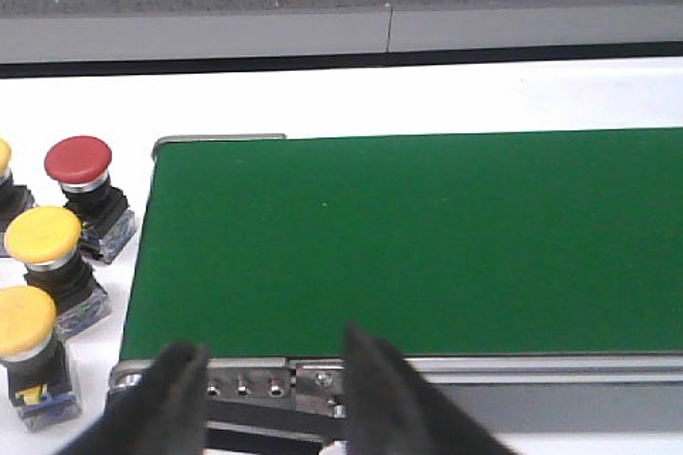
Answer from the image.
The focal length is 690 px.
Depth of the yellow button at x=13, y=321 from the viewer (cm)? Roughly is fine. 32 cm
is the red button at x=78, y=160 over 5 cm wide No
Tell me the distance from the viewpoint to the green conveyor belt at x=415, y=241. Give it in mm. 353 mm
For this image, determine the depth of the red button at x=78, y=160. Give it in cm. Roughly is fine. 40 cm
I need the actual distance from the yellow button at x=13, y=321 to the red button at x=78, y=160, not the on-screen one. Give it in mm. 110 mm
